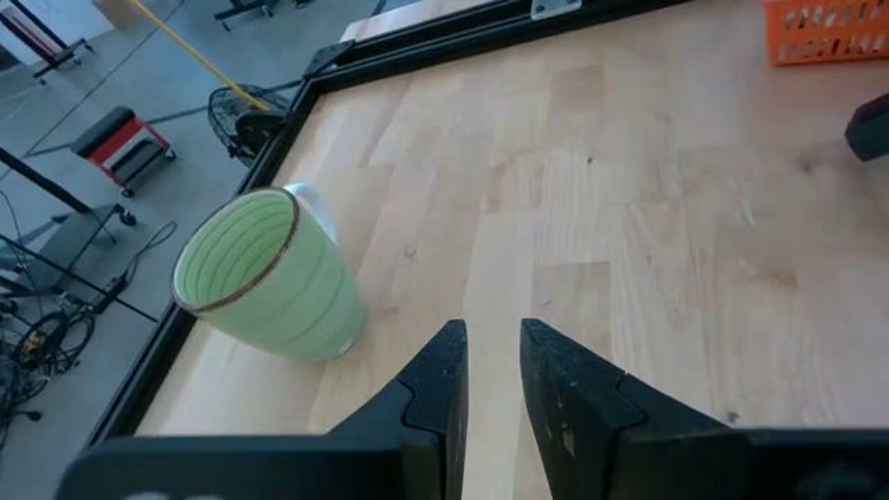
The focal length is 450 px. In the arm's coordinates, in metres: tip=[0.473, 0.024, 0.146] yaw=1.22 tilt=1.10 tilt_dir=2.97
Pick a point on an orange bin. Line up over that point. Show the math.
Orange bin: pixel (820, 29)
Spot straight below the gripper: (573, 487)
Gap right in the image ≈ 0.209 m
Gap up in the image ≈ 0.243 m
Image right, in the arm's axes = (cos(yaw), sin(yaw)) = (cos(1.22), sin(1.22)) = (0.344, 0.939)
Image up, in the arm's axes = (-sin(yaw), cos(yaw)) = (-0.939, 0.344)
Move = gap right × image right + gap up × image up = 0.209 × (0.344, 0.939) + 0.243 × (-0.939, 0.344) = (-0.156, 0.280) m
Goal = tip + move = (0.473, 0.024) + (-0.156, 0.280) = (0.317, 0.304) m
Distance to move = √((-0.156)² + 0.280²) = 0.321 m
Lined up already (within 0.02 m)? 0.321 ≥ 0.02, so no
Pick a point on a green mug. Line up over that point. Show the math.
Green mug: pixel (264, 279)
Spot straight below the gripper: (573, 487)
Gap right in the image ≈ -0.128 m
Gap up in the image ≈ 0.085 m
Image right, in the arm's axes = (cos(yaw), sin(yaw)) = (cos(1.22), sin(1.22)) = (0.344, 0.939)
Image up, in the arm's axes = (-sin(yaw), cos(yaw)) = (-0.939, 0.344)
Move = gap right × image right + gap up × image up = -0.128 × (0.344, 0.939) + 0.085 × (-0.939, 0.344) = (-0.124, -0.091) m
Goal = tip + move = (0.473, 0.024) + (-0.124, -0.091) = (0.349, -0.067) m
Distance to move = √((-0.124)² + (-0.091)²) = 0.154 m
Lined up already (within 0.02 m)? 0.154 ≥ 0.02, so no
